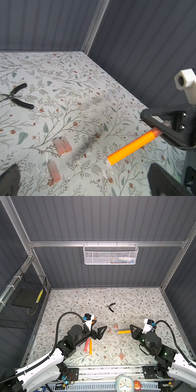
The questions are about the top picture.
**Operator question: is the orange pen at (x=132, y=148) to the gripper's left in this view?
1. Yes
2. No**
2. No

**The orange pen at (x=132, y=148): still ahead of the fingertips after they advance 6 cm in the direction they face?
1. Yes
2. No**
1. Yes

